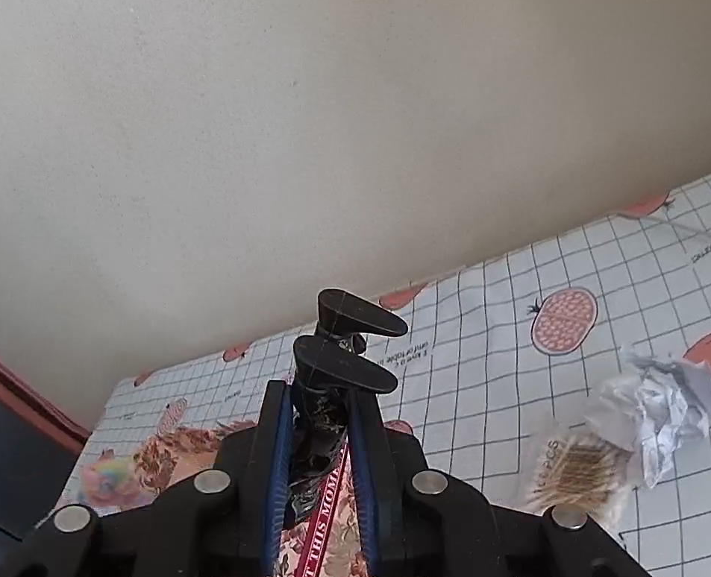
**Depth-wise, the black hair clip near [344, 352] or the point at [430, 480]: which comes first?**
Looks like the point at [430, 480].

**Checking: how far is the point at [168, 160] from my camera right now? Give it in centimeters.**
Roughly 54.0 cm from the viewpoint.

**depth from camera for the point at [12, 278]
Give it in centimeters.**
Maybe 84.4 cm.

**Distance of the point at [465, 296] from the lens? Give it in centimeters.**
46.3 cm from the camera.

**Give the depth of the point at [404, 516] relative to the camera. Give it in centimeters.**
It's roughly 7.4 cm from the lens.

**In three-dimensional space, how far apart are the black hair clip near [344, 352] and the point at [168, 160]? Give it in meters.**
That's roughly 0.517 m.

